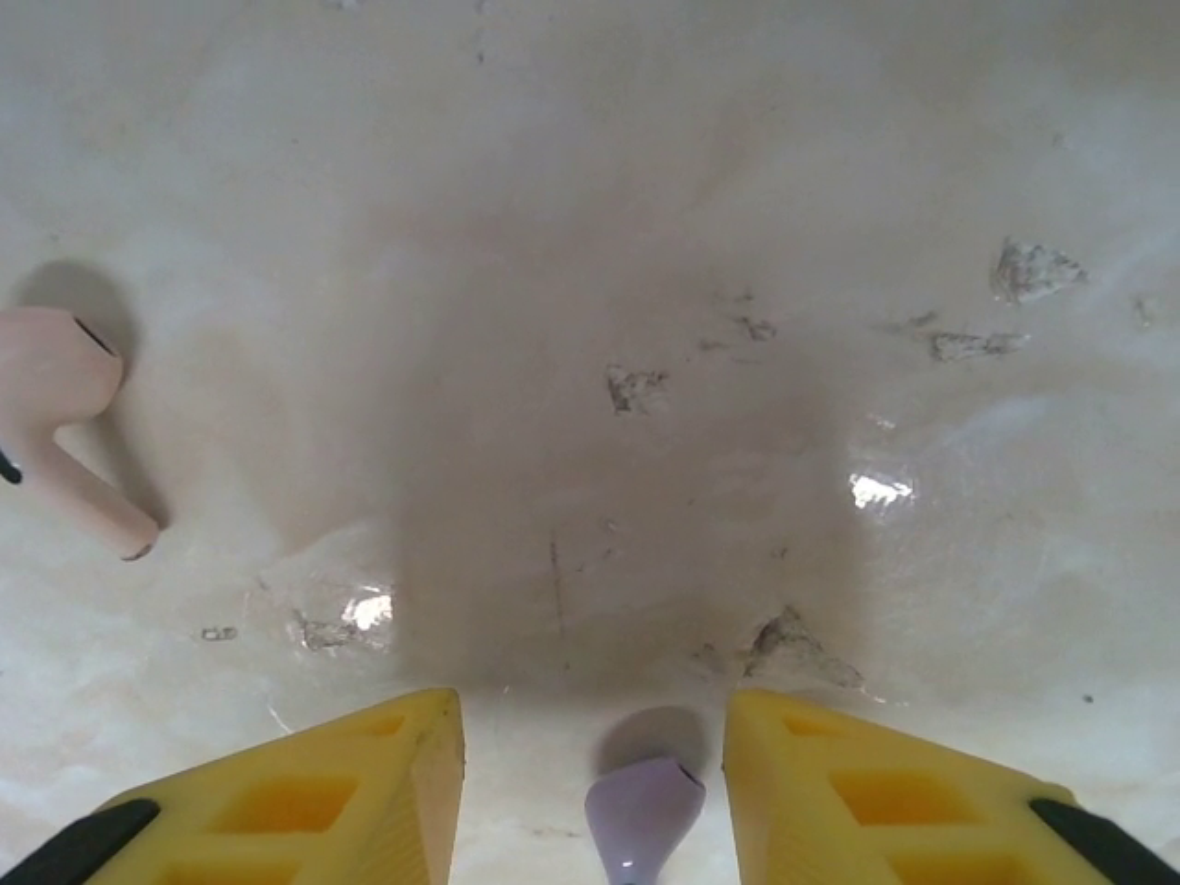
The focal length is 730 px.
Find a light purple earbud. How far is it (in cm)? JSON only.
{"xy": [640, 810], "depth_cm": 9.7}
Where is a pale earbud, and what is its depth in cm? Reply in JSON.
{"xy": [59, 369], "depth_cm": 8.4}
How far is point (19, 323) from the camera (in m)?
0.083
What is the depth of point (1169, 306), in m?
0.081
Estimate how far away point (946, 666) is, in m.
0.096
